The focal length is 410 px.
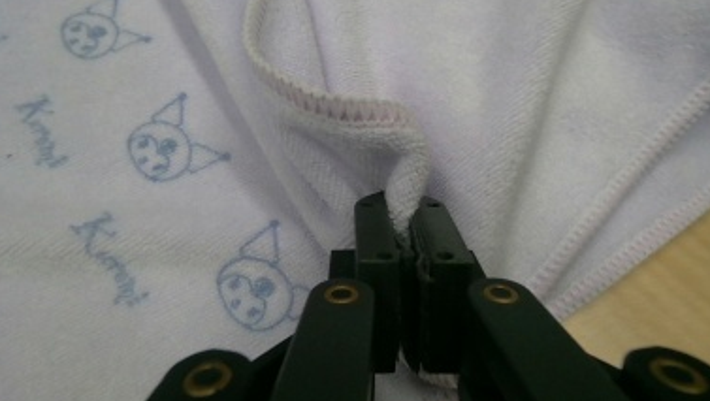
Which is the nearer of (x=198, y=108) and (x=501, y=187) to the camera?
(x=501, y=187)

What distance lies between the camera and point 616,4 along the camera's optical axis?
154 mm

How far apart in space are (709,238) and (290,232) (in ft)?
0.47

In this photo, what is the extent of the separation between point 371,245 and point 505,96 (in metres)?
0.07

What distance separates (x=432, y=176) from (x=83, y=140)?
12.3 cm

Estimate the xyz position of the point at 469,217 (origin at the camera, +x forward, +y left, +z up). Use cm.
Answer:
(10.6, -3.0, -0.4)

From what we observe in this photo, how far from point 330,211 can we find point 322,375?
0.07 meters

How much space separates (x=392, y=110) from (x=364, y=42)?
5.6 centimetres

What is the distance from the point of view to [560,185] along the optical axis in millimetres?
117

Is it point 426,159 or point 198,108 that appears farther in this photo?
point 198,108

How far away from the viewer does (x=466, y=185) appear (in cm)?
11.0

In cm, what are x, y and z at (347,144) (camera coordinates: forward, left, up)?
(10.6, 0.2, 1.5)

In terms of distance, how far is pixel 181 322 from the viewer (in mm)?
109

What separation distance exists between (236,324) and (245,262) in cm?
1.7

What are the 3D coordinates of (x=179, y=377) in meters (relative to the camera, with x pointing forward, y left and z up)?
(0.057, 0.024, -0.025)

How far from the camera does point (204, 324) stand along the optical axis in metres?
0.11

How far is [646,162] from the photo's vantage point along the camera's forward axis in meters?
0.12

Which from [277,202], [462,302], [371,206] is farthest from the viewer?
[277,202]

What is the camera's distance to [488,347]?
2.45 inches

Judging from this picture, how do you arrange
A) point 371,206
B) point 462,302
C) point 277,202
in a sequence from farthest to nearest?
point 277,202 > point 371,206 > point 462,302

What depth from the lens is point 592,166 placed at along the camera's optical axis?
0.396 feet

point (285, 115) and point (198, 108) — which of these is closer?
point (285, 115)

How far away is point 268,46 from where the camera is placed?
0.13m
